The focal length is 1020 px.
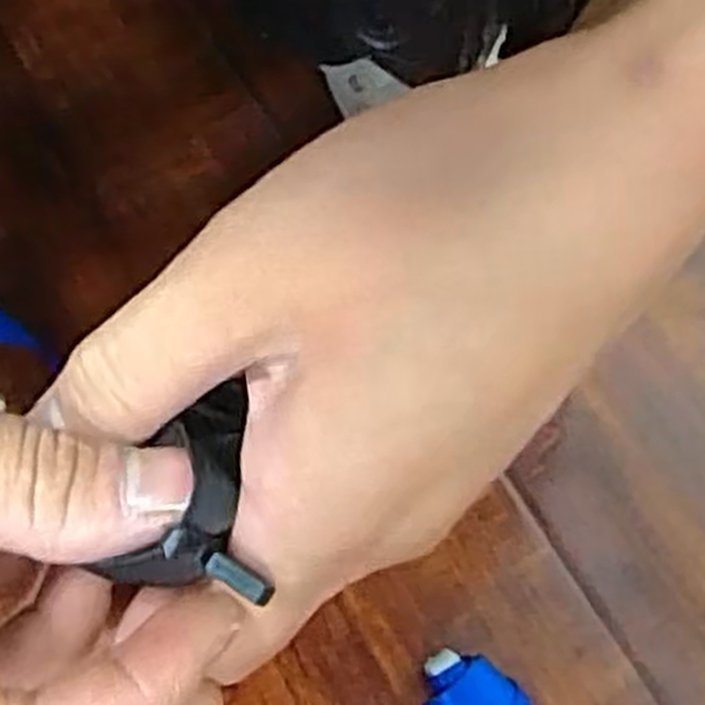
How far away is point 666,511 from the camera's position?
1.068 feet

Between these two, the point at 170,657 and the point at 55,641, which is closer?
the point at 170,657

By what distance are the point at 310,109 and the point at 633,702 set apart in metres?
0.234

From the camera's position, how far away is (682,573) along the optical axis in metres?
0.319

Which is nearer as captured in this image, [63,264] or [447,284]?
[447,284]

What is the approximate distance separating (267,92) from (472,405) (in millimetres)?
272

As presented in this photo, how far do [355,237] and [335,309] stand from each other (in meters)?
0.011

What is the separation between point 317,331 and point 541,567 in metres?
0.195

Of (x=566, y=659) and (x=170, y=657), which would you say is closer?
(x=170, y=657)

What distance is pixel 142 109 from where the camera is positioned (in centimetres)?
39.2

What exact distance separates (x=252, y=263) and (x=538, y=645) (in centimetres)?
20.1

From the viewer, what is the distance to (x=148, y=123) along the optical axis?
38.8cm

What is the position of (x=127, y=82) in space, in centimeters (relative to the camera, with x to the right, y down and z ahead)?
(-8.9, -10.6, 39.6)

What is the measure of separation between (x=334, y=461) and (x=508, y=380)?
0.028 meters

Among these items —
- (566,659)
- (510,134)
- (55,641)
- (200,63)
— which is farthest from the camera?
(200,63)

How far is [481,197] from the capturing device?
14.1cm

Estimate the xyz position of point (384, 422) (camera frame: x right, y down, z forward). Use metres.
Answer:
(0.004, 0.010, 0.146)

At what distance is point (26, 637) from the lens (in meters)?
0.175

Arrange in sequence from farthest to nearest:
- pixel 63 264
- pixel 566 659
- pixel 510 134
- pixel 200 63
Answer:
pixel 200 63 → pixel 63 264 → pixel 566 659 → pixel 510 134

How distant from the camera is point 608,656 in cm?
31.0

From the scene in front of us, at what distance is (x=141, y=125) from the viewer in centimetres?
38.8

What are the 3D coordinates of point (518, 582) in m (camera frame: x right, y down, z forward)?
(0.050, 0.070, 0.315)

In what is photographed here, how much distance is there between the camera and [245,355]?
15.4cm
